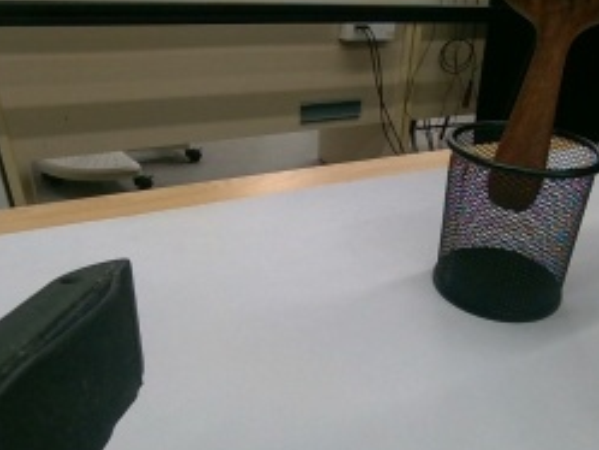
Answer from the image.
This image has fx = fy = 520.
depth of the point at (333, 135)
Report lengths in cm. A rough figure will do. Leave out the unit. 213
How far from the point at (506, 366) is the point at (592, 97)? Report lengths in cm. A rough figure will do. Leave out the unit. 120
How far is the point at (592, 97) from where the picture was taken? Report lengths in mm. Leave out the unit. 1229
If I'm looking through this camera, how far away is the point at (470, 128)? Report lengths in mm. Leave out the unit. 322
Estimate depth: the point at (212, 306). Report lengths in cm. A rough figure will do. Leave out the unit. 31
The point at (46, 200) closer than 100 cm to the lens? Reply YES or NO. NO
